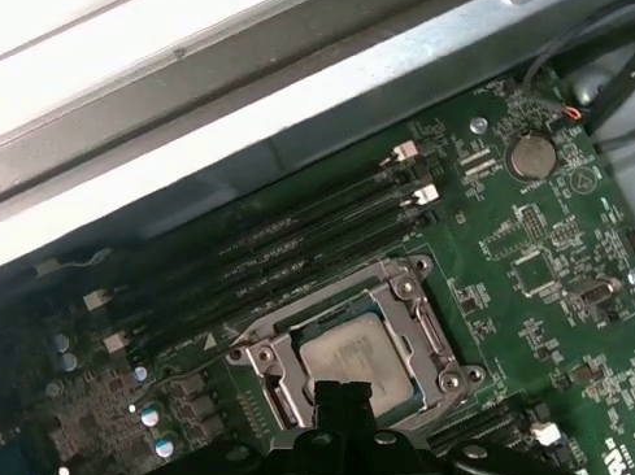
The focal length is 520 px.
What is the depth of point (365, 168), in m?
0.24
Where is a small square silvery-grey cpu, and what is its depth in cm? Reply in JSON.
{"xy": [353, 358], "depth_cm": 22.6}
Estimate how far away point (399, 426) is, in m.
0.23
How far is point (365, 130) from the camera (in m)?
0.23
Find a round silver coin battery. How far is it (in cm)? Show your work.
Location: (531, 155)
Endpoints: (510, 168), (553, 146)
Size in the image = sqrt((553 - 510)**2 + (168 - 146)**2) = 48 px
Physical size ~ 2.2 cm
Distance from the camera = focal length * physical size / size in the image = 520 * 2.2 / 48 = 23.8 cm
